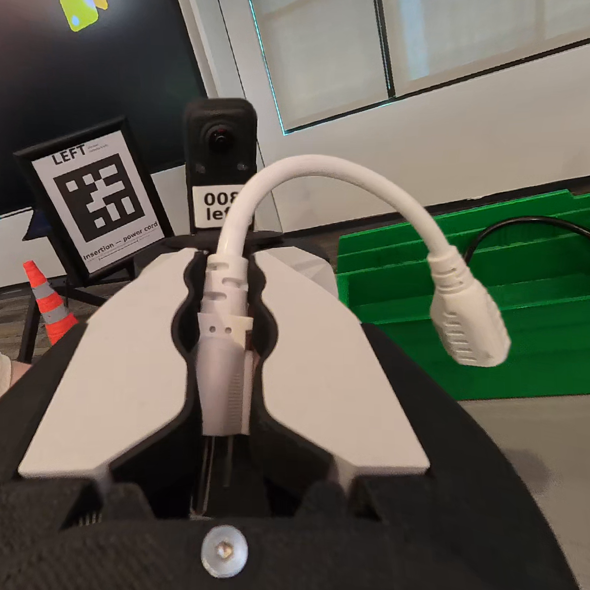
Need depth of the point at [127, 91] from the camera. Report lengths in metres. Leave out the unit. 1.26
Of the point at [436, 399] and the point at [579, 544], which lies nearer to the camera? point at [436, 399]
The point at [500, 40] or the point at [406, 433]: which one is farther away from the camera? point at [500, 40]
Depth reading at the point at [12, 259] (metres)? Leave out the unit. 3.50
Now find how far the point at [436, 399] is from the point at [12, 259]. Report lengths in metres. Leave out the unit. 4.47
